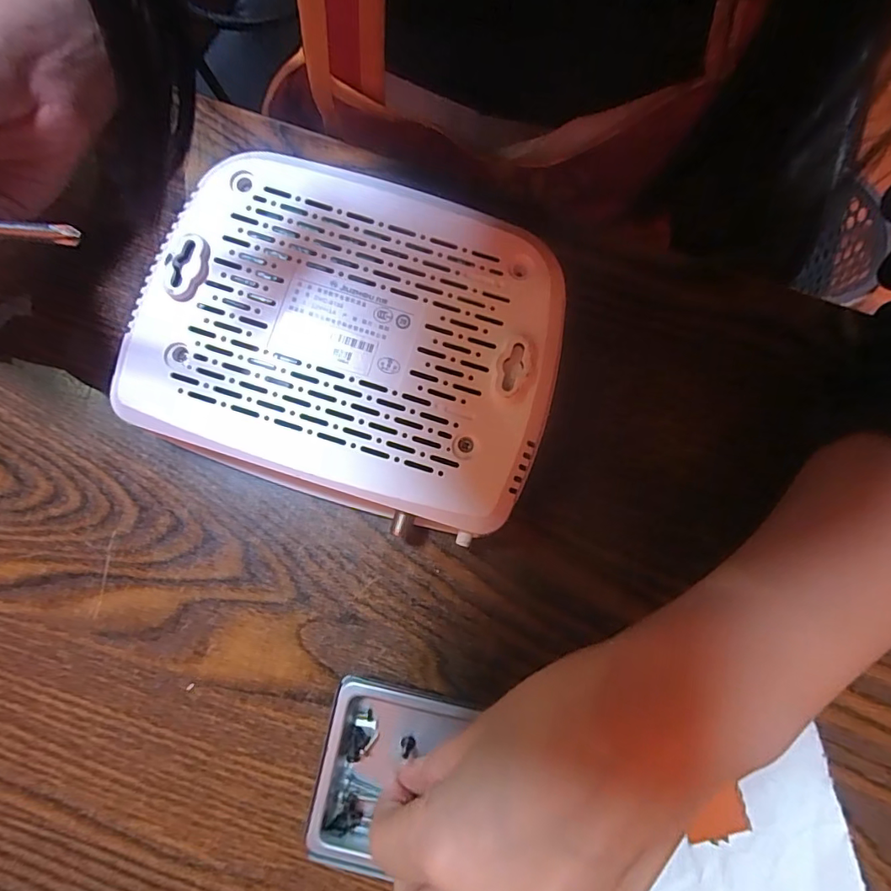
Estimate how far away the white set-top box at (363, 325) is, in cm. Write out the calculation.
Edge pixels: (154, 258), (547, 417)
True size ~ 18.3 cm
Size in the image = sqrt((547 - 154)**2 + (417 - 258)**2) = 424 px
Focal length ~ 500 px
Depth = focal length * true size / size in the image = 500 * 18.3 / 424 = 21.6 cm
